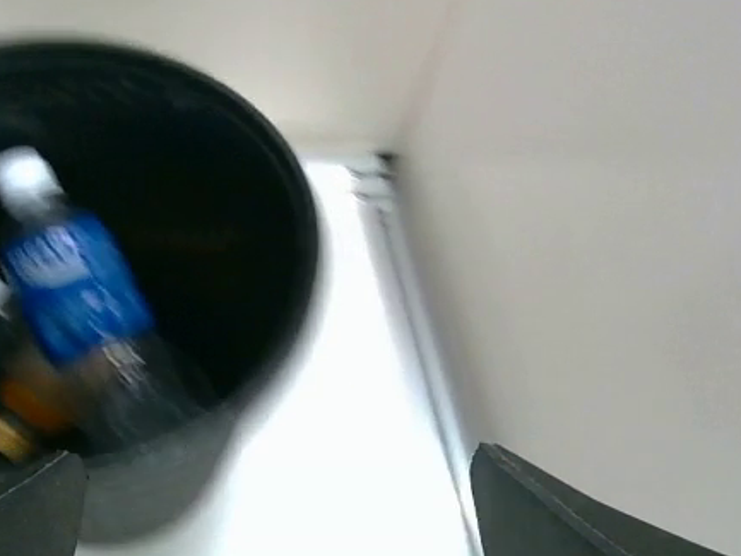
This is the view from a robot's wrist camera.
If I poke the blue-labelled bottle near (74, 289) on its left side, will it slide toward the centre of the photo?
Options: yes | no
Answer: yes
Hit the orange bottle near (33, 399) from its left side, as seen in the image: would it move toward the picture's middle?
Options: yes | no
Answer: yes
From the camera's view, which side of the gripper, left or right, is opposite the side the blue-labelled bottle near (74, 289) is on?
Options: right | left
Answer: right
